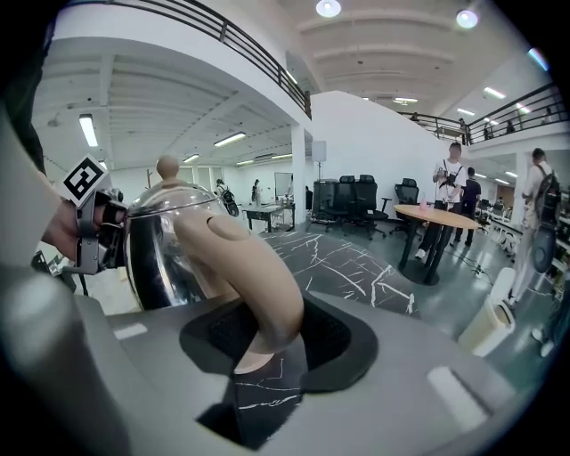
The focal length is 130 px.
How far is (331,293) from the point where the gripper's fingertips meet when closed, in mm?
287

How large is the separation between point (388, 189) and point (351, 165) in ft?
3.703

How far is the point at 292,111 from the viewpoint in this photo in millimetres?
2310

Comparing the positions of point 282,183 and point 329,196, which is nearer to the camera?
point 329,196

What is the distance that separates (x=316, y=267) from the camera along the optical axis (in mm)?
441

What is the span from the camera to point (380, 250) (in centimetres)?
179.0

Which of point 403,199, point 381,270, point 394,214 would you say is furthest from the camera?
point 394,214

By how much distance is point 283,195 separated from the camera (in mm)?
5142

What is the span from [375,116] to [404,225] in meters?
2.800

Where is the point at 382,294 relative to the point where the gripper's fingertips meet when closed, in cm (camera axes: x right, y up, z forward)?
(27.5, -13.0, 18.0)

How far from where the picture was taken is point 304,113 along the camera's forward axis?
2774 millimetres

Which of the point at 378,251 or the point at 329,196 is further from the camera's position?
the point at 329,196

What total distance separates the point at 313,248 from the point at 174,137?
4562mm

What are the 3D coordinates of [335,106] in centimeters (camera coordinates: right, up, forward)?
(147.3, 327.1, 283.6)

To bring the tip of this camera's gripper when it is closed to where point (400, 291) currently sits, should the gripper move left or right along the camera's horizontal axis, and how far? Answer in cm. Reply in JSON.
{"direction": "right", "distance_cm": 33.3}

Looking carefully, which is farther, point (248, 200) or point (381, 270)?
point (248, 200)

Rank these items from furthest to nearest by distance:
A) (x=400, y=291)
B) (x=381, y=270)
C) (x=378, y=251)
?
(x=378, y=251) → (x=381, y=270) → (x=400, y=291)

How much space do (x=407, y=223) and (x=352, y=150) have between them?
223.2cm

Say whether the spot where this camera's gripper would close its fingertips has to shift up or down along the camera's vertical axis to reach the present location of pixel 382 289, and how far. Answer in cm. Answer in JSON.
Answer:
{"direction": "down", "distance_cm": 12.4}

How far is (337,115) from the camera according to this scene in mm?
2897

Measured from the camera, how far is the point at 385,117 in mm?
2320

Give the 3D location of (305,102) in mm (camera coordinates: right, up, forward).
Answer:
(710, 3722, 3219)

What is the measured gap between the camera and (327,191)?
9.454 feet

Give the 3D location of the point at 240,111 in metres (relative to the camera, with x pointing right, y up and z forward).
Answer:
(-0.882, 2.417, 2.292)

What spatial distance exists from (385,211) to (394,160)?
1.295 m

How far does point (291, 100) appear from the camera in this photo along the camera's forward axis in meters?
2.226

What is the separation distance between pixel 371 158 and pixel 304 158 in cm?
174.7
